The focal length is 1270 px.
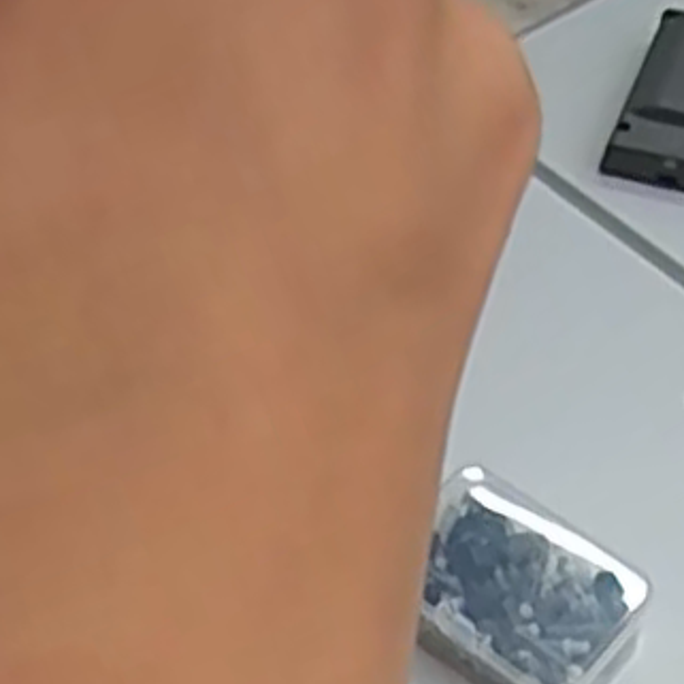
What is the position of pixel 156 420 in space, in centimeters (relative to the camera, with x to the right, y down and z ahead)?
(-1.3, 0.5, 8.6)

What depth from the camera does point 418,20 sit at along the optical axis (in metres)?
0.10

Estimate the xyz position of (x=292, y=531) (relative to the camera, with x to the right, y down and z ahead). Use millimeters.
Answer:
(-4, 14, 91)

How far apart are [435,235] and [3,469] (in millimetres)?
39

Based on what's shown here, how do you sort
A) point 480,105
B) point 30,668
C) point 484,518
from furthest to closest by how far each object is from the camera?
point 484,518, point 480,105, point 30,668

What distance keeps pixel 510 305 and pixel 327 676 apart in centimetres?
35.3

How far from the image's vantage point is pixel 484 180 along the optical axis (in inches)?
4.35

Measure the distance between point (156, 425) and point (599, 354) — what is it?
0.37 meters

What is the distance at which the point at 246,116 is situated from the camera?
8.7cm

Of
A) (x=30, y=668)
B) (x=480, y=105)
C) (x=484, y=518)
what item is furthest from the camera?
(x=484, y=518)

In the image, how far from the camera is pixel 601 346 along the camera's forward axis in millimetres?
449

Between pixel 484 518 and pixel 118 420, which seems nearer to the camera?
pixel 118 420

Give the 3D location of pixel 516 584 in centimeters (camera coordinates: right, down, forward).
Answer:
(5.3, 7.3, 37.9)

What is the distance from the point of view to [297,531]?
0.09 m

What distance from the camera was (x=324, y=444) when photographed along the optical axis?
9.2cm

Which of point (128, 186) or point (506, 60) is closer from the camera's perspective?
point (128, 186)

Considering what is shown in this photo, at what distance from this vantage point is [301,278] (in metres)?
0.09

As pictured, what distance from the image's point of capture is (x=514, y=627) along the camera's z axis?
14.53 inches

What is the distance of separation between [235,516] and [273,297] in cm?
1.6

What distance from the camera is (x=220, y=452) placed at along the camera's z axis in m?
0.09
